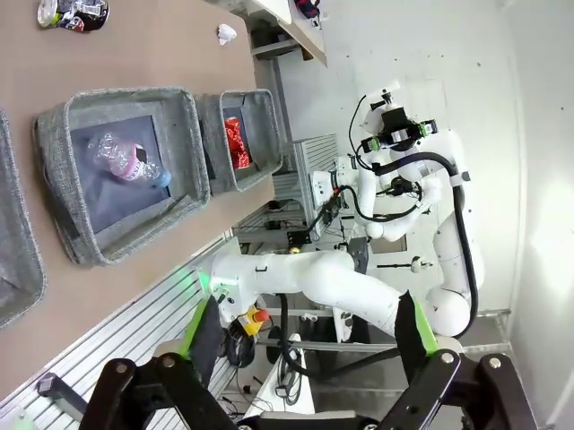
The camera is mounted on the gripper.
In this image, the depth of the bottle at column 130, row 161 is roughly 43.5 centimetres.
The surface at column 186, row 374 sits 9.2 centimetres from the camera.
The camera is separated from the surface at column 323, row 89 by 337.9 centimetres.
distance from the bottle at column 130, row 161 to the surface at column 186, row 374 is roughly 42.2 centimetres
